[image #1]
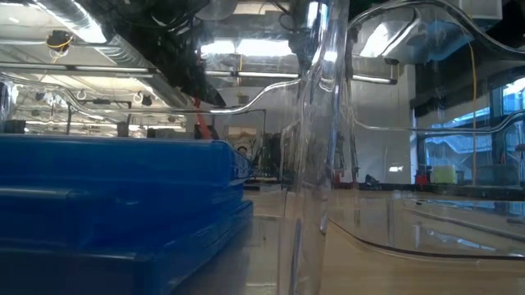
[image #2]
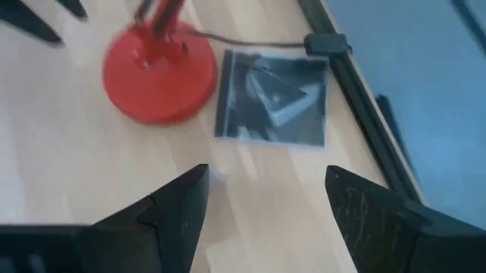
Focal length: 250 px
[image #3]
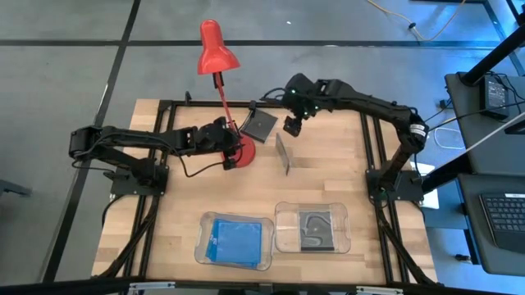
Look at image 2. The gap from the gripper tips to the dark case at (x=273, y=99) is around 23.1 centimetres.
